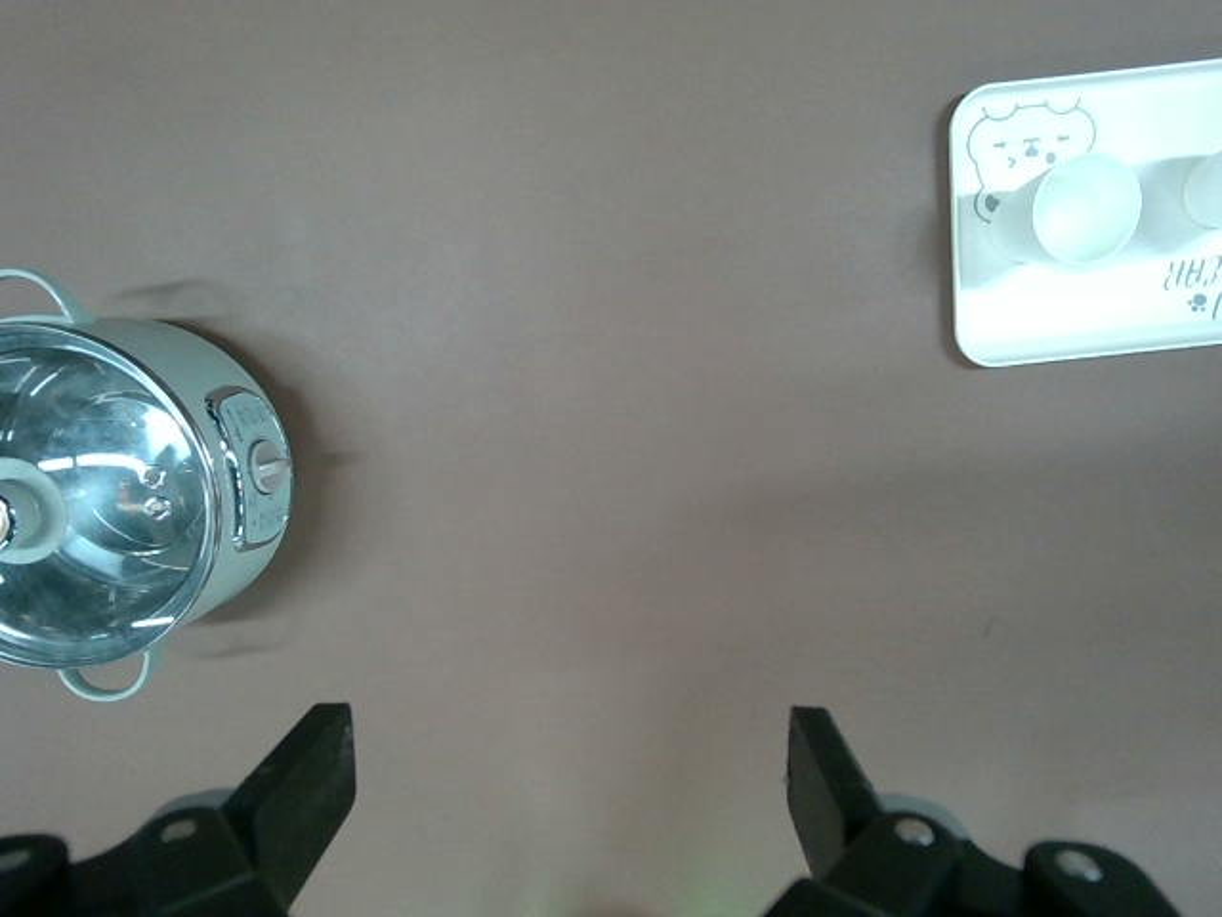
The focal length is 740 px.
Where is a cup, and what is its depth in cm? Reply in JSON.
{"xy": [1087, 205], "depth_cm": 54.6}
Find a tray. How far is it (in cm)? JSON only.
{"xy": [1070, 323], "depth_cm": 61.4}
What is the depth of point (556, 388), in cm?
62.5
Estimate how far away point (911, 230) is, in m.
0.604
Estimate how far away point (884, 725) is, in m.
0.677
